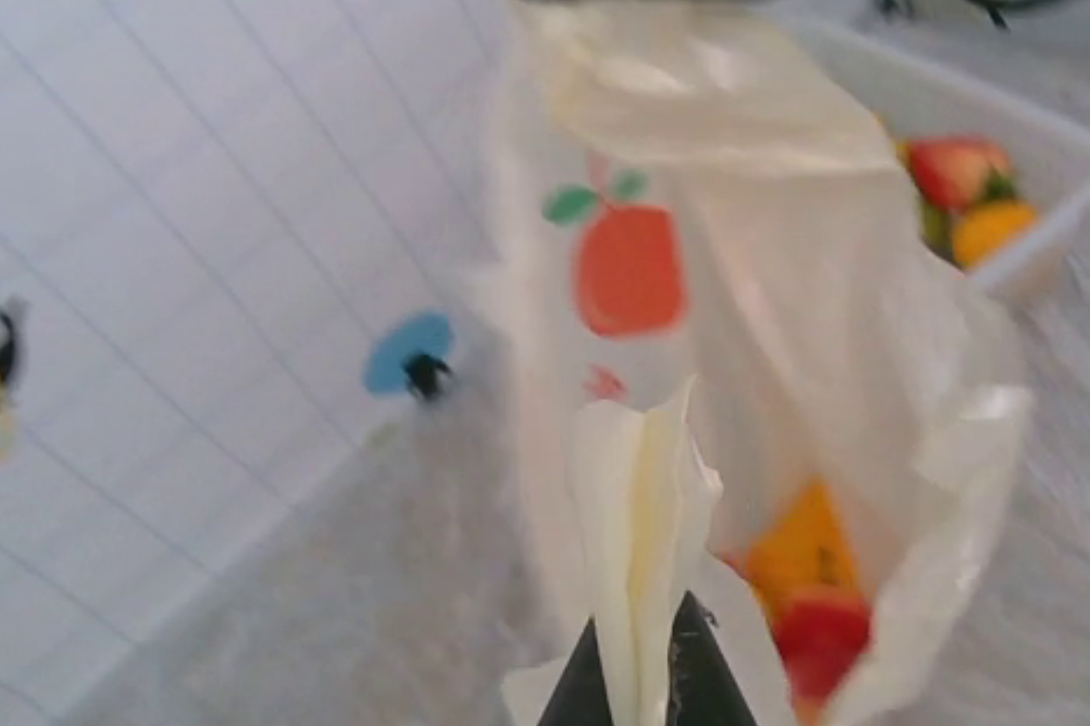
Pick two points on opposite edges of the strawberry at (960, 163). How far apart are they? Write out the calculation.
Physical size: about 5.0 cm
Endpoints: (957, 136), (965, 208)
Apparent size = sqrt((965 - 957)^2 + (208 - 136)^2) = 72 px
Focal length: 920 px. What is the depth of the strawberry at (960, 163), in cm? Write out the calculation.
Distance = focal length * physical size / apparent size = 920 * 5.0 / 72 = 63.9 cm
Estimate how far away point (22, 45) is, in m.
0.532
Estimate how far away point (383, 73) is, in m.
0.681
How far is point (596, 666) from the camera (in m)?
0.075
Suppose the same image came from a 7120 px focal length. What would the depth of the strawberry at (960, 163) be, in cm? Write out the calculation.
Distance = focal length * physical size / apparent size = 7120 * 5.0 / 72 = 494.4 cm
